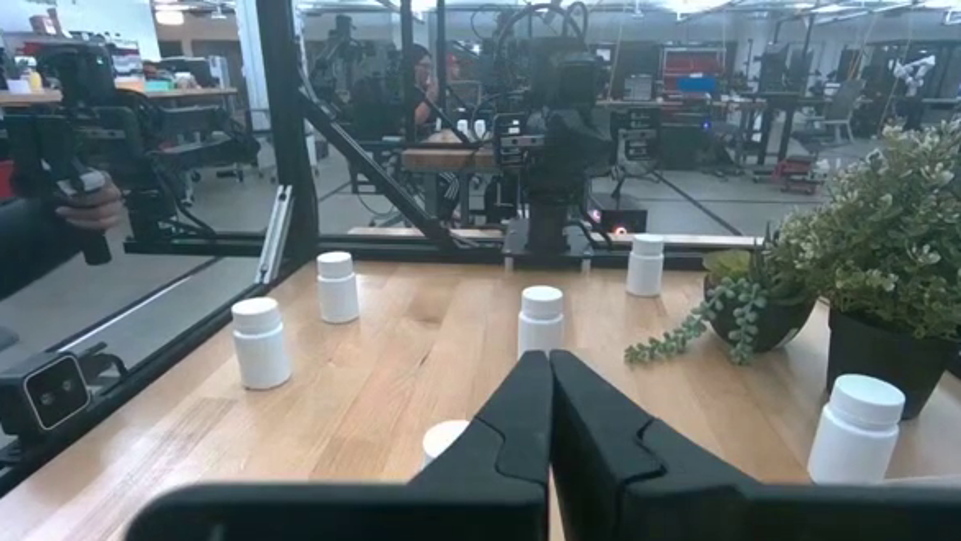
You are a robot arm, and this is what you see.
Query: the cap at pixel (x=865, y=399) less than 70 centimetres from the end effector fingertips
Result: Yep
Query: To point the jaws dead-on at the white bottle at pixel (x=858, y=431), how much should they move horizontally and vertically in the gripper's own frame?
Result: Right: 20.9 centimetres; down: 13.3 centimetres
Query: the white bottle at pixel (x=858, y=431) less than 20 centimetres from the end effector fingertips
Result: Nope
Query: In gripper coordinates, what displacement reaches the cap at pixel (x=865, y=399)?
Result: Right: 21.1 centimetres; down: 11.3 centimetres; forward: 17.8 centimetres
